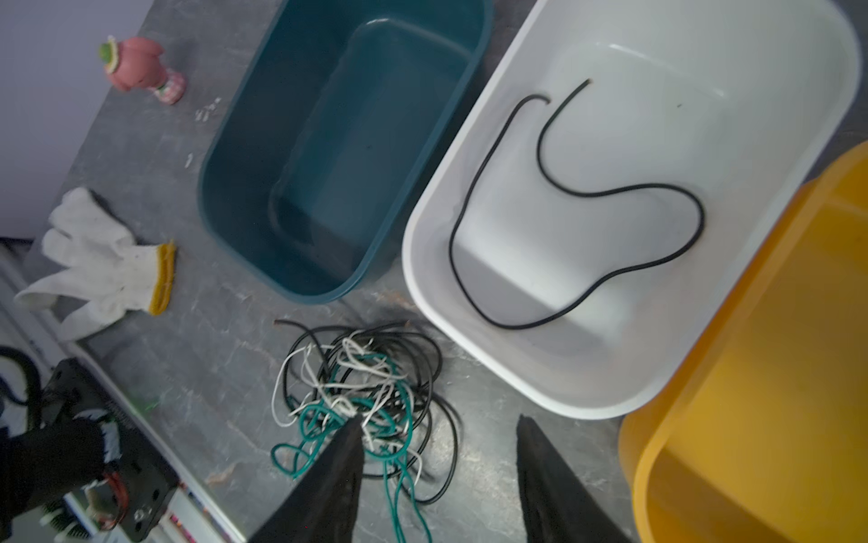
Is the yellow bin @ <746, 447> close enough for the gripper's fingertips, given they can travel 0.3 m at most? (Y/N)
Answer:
Y.
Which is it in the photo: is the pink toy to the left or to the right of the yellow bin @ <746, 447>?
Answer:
Left.
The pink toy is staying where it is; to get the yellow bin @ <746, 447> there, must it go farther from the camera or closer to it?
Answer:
Farther.
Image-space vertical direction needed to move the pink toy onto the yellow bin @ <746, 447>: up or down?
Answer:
Down.
